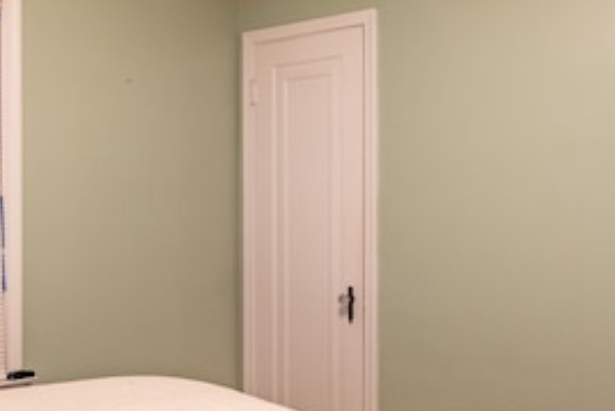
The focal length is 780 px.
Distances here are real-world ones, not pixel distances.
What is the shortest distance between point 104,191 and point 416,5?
144cm

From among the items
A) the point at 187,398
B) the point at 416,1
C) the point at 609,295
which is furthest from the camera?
the point at 416,1

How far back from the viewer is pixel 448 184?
10.0ft

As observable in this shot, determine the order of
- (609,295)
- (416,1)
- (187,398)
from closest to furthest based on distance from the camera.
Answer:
(187,398) → (609,295) → (416,1)

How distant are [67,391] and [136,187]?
110 centimetres

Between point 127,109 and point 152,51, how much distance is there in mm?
287

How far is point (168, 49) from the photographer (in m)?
3.37

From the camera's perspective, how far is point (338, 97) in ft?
11.1

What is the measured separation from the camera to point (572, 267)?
8.98 feet

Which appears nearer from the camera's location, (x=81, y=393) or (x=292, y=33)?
(x=81, y=393)

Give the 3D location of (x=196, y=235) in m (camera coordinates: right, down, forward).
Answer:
(-0.49, 0.14, 3.47)

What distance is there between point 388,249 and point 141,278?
103 cm

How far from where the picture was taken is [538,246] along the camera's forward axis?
2817 millimetres

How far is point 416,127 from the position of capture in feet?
10.3

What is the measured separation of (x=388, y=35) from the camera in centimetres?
324

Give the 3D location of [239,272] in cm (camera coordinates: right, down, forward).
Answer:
(-32, 32, 367)

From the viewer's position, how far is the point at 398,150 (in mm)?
3197

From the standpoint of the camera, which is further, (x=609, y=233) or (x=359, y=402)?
(x=359, y=402)

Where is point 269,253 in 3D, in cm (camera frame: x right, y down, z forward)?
(-17, 22, 357)

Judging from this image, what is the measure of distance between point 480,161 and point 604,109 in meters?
0.49

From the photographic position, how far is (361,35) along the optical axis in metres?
3.32

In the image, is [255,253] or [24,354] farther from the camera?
[255,253]

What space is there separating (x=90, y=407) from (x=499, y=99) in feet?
5.93
